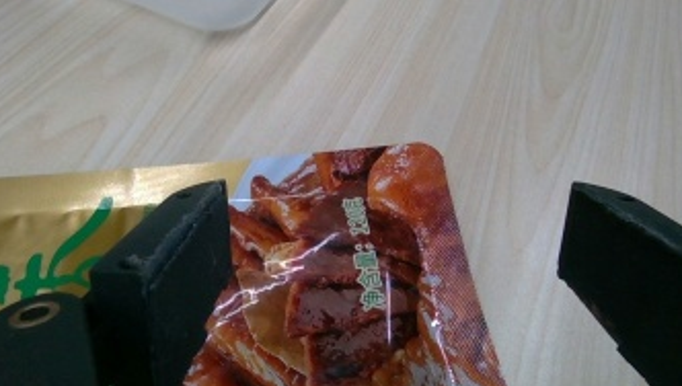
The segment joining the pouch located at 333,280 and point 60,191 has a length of 10.0 centimeters.
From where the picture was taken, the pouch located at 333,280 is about 14.1 centimeters away.
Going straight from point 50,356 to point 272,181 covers 11.0 centimeters.
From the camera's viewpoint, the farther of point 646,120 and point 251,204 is point 646,120.
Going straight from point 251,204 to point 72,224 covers 5.8 centimeters.
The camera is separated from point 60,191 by 15.7 centimeters.
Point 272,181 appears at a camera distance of 16.3 centimeters.
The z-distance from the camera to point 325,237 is 14.9 centimeters.
